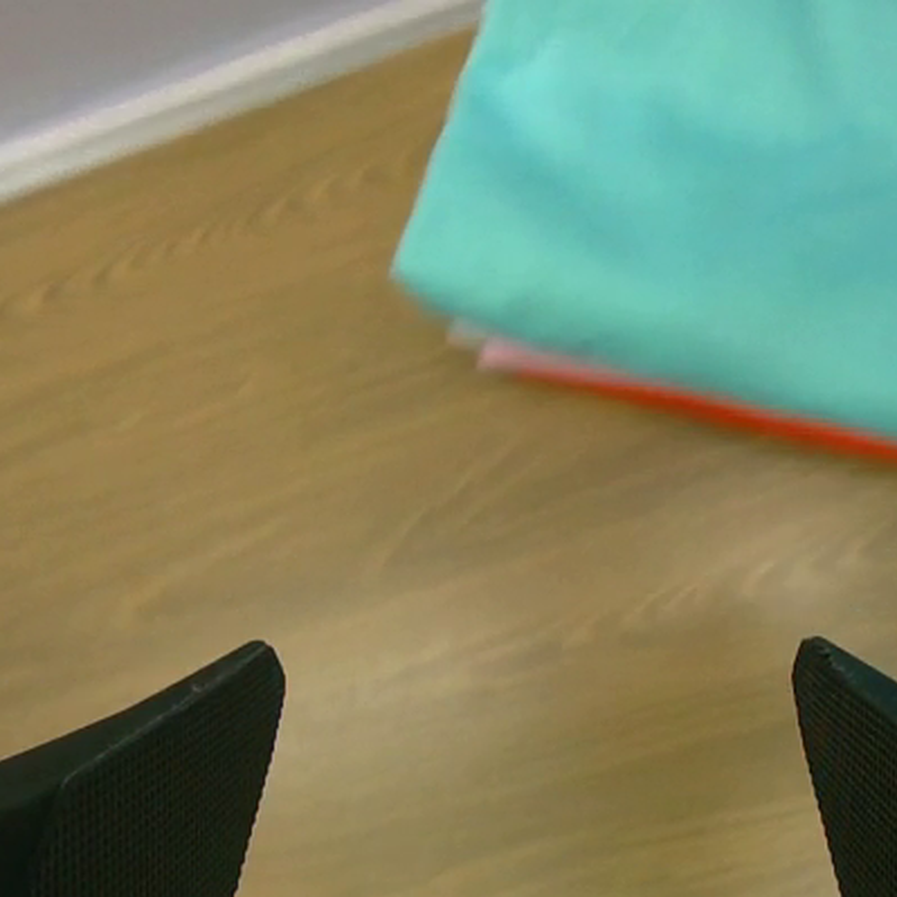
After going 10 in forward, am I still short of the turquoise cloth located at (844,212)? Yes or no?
no
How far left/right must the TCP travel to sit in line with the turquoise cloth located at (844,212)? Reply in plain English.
To line the gripper up with the turquoise cloth located at (844,212), it needs to move 0.103 m right.
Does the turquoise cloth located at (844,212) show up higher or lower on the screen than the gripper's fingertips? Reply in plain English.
In the image, the turquoise cloth located at (844,212) appears higher than the gripper's fingertips.
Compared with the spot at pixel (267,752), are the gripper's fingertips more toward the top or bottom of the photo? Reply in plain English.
The gripper's fingertips are nearer the top of the photo than the spot at pixel (267,752).
